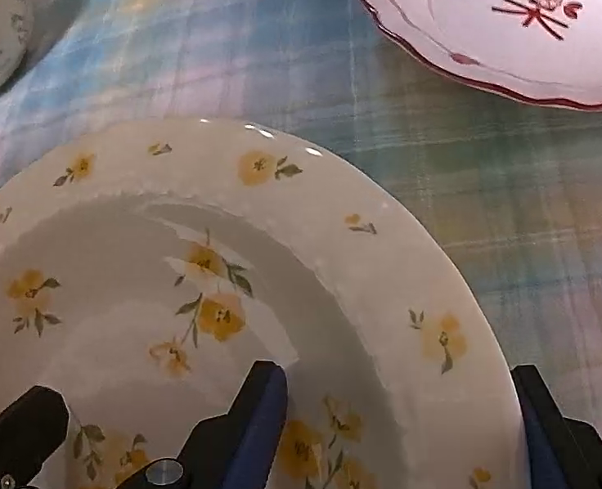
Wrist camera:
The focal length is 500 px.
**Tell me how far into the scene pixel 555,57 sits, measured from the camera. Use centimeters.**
19.8 cm.

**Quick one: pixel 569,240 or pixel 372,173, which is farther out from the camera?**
Pixel 372,173.

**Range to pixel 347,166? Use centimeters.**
12.2 cm.

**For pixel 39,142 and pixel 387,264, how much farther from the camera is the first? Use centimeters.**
15.4 cm.

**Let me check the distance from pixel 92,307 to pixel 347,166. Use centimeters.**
9.0 cm.

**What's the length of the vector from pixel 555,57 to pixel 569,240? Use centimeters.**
9.1 cm.

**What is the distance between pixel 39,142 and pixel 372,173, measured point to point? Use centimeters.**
19.6 cm.

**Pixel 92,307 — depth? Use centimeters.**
14.7 cm.

